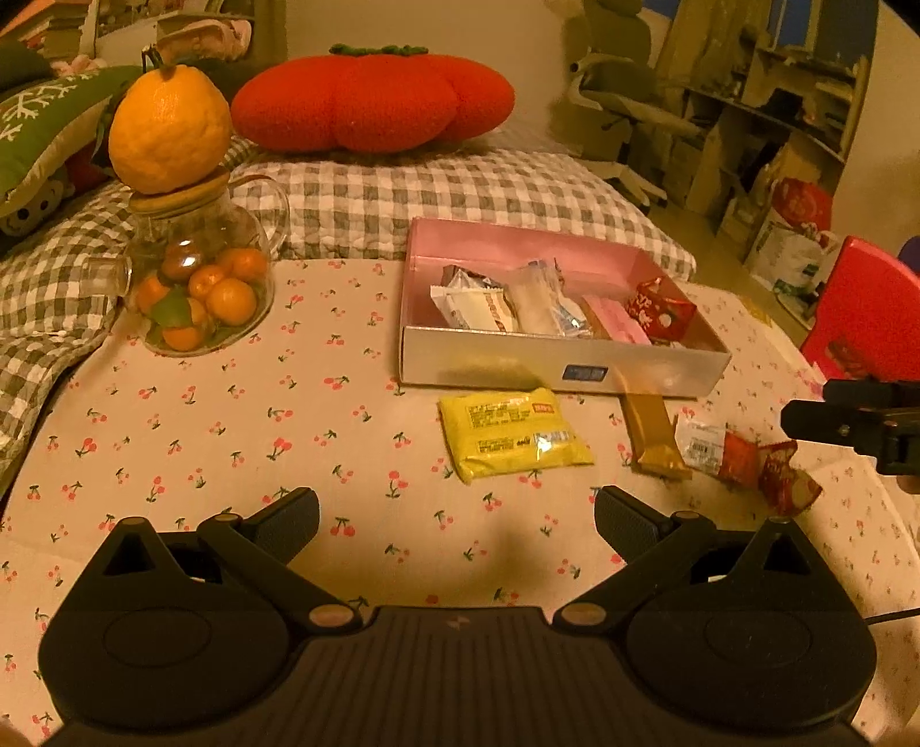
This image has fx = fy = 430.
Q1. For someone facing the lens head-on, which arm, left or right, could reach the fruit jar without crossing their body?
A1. Right

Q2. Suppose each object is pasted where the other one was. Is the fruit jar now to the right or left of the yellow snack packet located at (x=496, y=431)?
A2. Right

